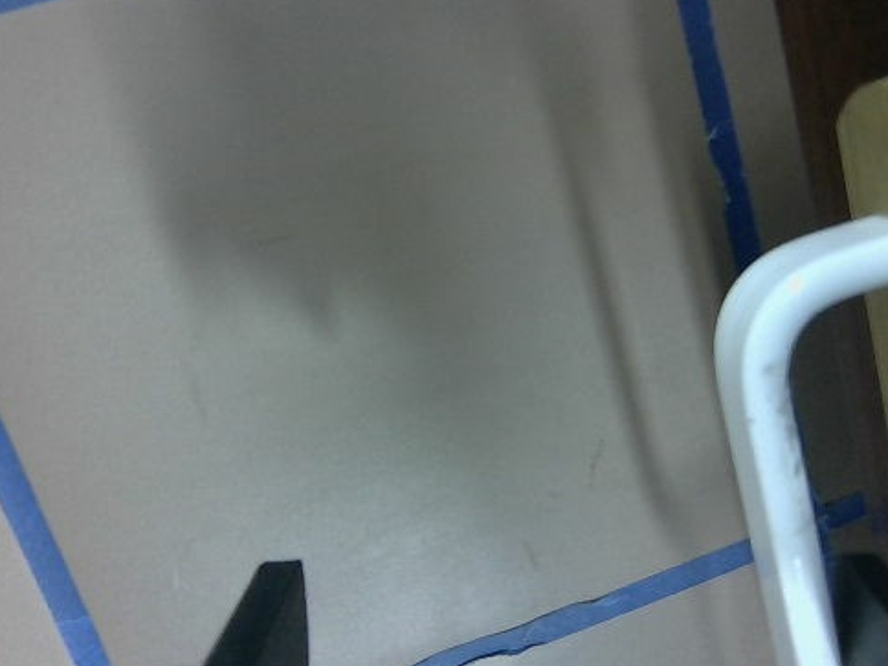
1. Does the hand's line of travel pass the white bent handle at pixel 784,432 at a distance of 3 cm or less?
No.
